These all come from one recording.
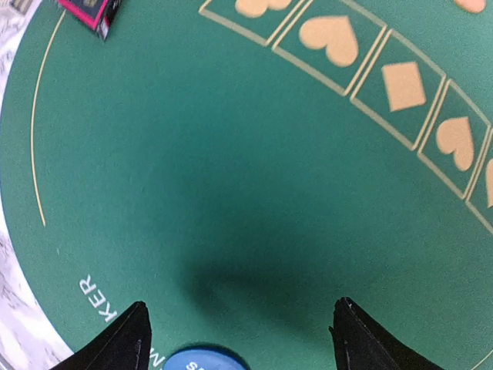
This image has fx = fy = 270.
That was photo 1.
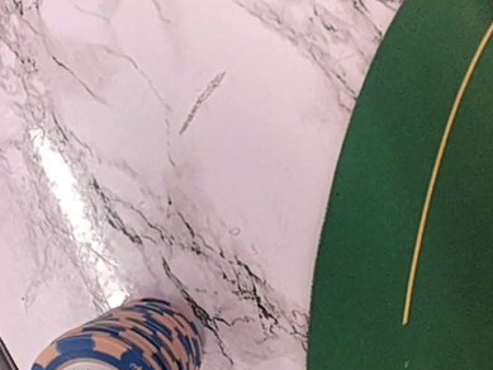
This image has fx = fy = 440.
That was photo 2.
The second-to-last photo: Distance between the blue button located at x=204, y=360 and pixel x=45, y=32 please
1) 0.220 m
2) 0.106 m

1

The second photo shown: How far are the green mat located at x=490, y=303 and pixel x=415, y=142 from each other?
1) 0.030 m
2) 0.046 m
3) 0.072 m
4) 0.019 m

3

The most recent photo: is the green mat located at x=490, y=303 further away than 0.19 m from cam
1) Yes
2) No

2

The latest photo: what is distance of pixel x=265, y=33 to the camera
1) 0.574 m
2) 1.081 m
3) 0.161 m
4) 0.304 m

3

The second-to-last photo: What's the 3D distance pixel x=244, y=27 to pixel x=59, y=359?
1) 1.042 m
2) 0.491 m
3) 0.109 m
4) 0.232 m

4

